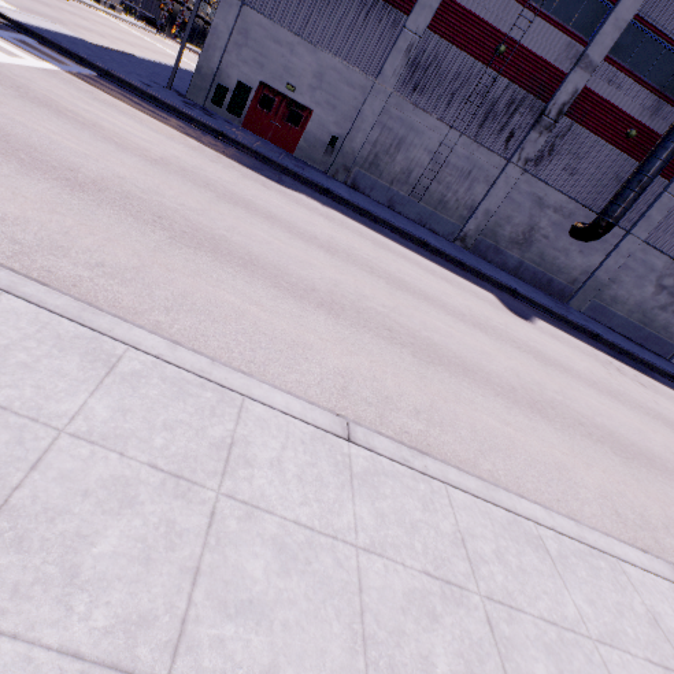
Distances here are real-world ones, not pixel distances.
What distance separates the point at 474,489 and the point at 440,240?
19.0 m

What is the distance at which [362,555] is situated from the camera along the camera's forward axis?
3.76 meters

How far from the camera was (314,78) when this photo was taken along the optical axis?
2049 centimetres

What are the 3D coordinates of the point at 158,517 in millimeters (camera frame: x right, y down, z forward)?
(-1247, 1239, 3056)

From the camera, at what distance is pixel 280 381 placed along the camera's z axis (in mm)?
5610

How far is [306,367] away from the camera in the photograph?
6.21 meters

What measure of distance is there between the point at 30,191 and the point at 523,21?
22.7 meters

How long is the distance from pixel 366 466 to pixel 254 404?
1336 millimetres

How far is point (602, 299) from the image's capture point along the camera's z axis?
26.8m

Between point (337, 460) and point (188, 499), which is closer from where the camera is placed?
point (188, 499)

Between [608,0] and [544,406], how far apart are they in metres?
20.6

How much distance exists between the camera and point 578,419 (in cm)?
1061

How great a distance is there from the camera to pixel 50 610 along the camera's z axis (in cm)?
233

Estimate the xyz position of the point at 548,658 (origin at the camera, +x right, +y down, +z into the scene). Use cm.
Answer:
(173, 263, 398)

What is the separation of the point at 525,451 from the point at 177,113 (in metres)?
17.3

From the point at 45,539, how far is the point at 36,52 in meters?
17.8

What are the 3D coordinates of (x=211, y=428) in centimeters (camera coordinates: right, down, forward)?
(-115, 82, 398)

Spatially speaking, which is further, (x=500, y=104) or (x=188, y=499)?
(x=500, y=104)

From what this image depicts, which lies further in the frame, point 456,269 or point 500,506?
point 456,269

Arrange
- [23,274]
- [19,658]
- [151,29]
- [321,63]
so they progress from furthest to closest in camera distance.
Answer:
[151,29], [321,63], [23,274], [19,658]

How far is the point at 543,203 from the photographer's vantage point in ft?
78.5

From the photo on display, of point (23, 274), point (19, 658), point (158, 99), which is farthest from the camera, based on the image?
point (158, 99)

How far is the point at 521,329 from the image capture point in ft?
51.6
